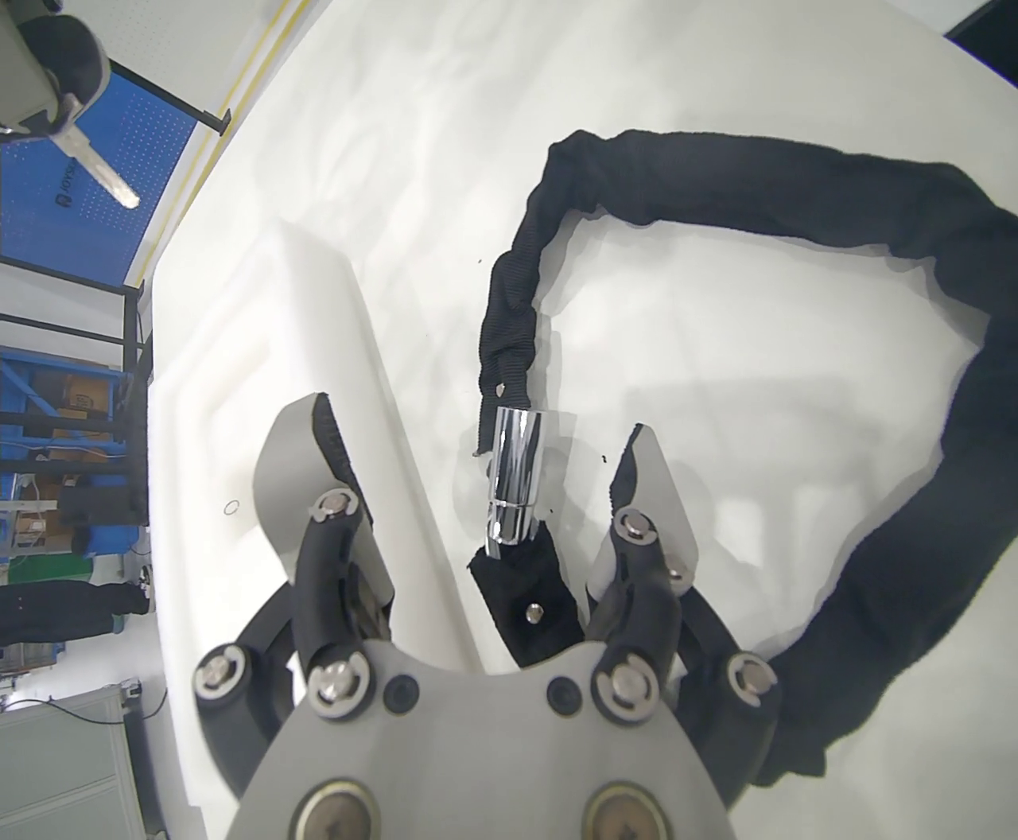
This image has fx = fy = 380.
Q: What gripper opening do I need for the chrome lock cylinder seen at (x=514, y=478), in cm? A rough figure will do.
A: That'd be about 2 centimetres.
